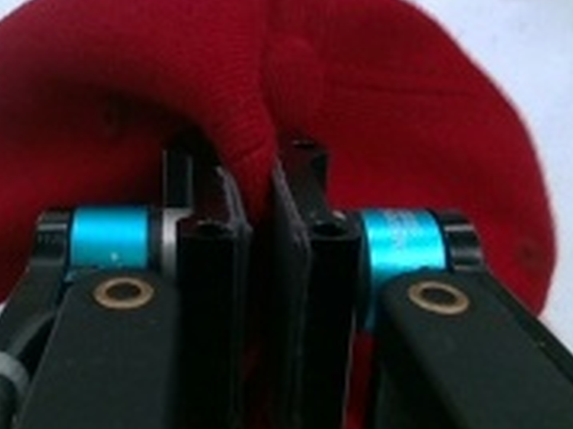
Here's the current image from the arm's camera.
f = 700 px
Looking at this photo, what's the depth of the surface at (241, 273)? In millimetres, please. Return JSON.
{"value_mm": 86}
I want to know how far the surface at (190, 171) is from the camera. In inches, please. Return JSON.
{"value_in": 4.0}
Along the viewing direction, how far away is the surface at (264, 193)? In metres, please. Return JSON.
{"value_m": 0.098}
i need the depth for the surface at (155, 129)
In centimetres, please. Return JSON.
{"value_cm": 12.2}
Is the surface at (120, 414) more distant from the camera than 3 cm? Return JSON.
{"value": true}
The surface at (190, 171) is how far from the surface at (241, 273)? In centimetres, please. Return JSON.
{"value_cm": 2.3}
